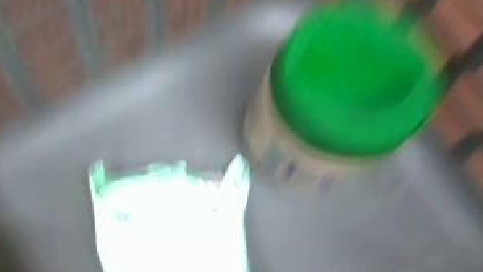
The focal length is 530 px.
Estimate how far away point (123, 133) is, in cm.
27.9
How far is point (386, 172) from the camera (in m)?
0.283
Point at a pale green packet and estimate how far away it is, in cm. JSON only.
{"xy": [168, 212], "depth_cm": 26.6}
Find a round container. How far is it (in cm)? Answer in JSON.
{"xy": [348, 97], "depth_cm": 21.0}
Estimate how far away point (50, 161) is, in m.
0.272
